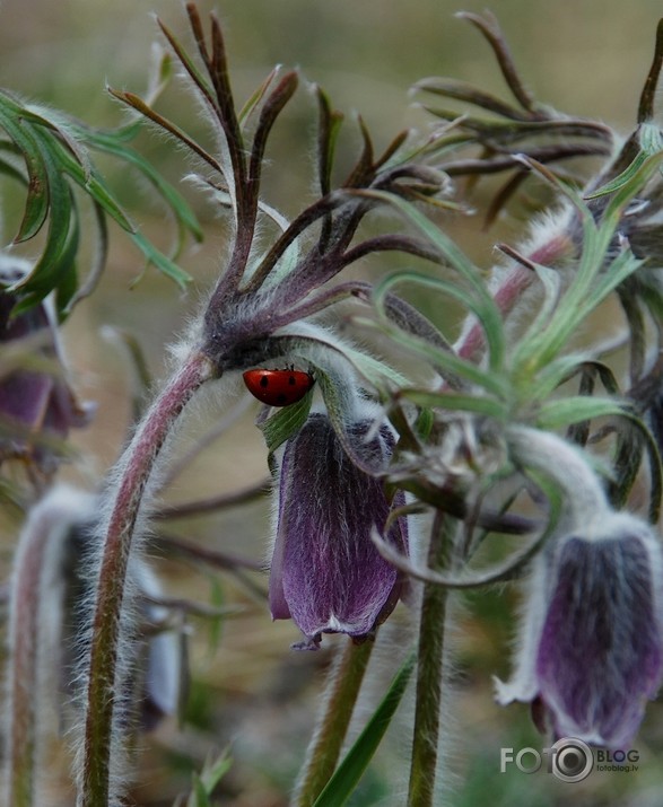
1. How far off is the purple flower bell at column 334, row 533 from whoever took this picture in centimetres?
I'd estimate 17.9 cm.
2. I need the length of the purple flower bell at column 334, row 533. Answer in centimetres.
2.3 cm or so.
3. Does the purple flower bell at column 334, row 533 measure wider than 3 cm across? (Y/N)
N
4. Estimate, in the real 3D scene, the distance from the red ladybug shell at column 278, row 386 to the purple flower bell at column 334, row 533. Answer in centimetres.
roughly 1.7 cm
